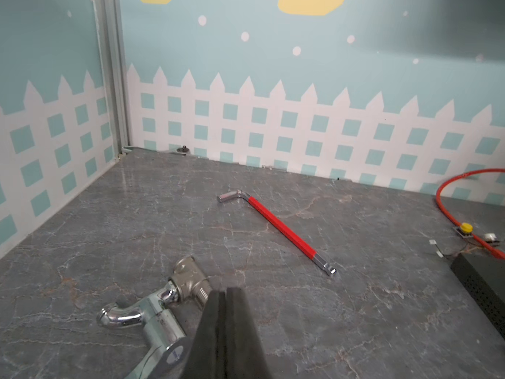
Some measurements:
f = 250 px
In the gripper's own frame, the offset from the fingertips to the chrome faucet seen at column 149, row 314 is 2.5 inches left, 4.4 inches down and 2.8 inches forward.
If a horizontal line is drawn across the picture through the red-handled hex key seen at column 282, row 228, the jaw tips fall below it.
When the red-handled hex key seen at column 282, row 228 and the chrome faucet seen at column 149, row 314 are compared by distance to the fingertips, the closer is the chrome faucet.
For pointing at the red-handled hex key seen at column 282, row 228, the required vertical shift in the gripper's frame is down.
